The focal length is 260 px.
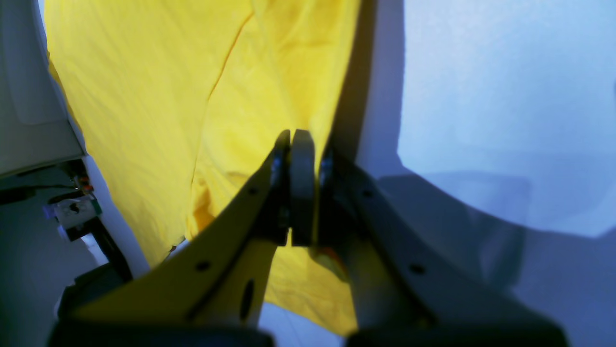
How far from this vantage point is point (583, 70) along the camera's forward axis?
0.06 metres

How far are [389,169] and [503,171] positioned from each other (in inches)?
1.46

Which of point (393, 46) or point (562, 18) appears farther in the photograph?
point (393, 46)

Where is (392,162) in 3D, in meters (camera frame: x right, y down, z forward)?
(0.033, -0.005, 0.104)

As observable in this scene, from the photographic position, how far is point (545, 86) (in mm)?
68

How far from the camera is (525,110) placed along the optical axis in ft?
0.24

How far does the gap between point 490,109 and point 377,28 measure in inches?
1.78

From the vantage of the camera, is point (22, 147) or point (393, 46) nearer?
point (393, 46)

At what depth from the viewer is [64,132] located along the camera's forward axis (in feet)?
2.23

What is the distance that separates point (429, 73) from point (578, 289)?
79mm

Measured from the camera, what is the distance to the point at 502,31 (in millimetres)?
69

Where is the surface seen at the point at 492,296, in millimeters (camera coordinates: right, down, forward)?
(36, 24, 51)

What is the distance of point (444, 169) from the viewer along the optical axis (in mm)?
92

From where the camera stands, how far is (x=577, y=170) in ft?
0.23

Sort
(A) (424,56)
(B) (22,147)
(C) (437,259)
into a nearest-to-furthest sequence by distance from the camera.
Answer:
(C) (437,259) → (A) (424,56) → (B) (22,147)

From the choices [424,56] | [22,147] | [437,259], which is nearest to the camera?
[437,259]

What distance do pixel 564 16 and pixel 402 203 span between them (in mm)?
71

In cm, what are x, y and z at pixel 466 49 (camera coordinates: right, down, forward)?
(4.6, -3.6, 7.6)

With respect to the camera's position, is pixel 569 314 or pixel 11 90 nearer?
pixel 569 314

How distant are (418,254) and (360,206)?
21 mm

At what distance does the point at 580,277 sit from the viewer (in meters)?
0.08

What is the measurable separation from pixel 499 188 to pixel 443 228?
0.080ft

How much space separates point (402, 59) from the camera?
0.291 feet
